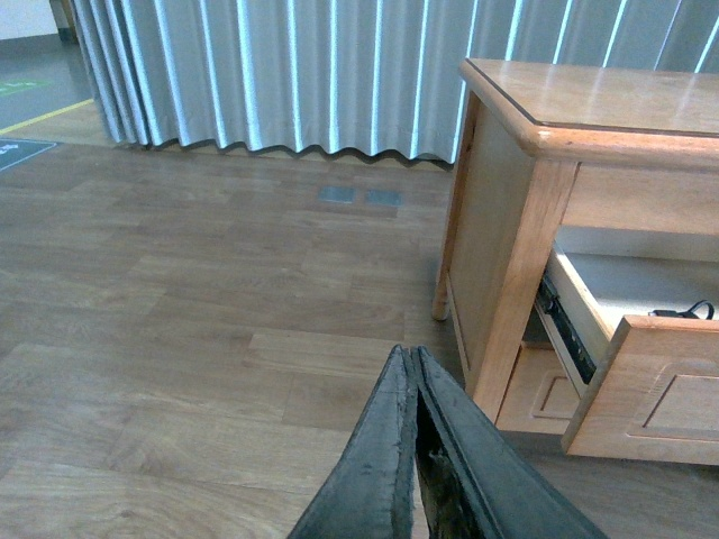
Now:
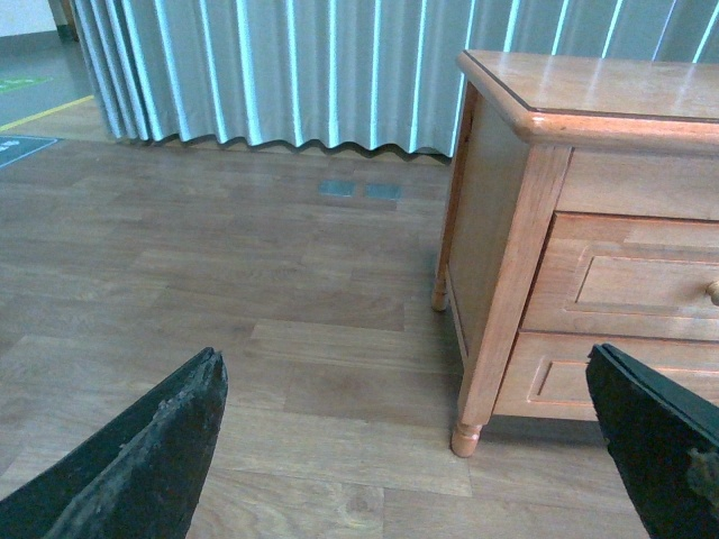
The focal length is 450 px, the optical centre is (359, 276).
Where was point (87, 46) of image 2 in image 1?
[87, 49]
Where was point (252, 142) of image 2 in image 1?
[252, 147]
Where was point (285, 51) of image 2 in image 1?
[286, 56]
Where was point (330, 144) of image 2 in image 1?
[331, 149]
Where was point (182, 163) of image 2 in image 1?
[182, 168]
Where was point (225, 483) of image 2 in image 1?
[221, 498]
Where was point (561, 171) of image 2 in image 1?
[566, 185]
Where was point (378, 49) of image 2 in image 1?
[379, 55]
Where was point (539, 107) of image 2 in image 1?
[545, 120]
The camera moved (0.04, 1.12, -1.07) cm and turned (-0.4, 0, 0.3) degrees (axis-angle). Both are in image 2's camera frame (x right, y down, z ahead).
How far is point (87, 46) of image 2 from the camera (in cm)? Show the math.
Match in image 1: (87, 49)
Lens distortion: small
Corrected for the turn = (87, 49) rotated by (0.4, 0, -0.3) degrees = (85, 46)
Parallax in x = 85 − 87 = -2 px, too small to triangulate
Estimated depth ≈ 168.4 cm
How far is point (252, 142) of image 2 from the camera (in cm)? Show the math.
Match in image 1: (252, 147)
Lens distortion: small
Corrected for the turn = (252, 147) rotated by (0.4, 0, -0.3) degrees = (251, 144)
Parallax in y = 144 − 142 = 2 px, too small to triangulate
Estimated depth ≈ 189.2 cm
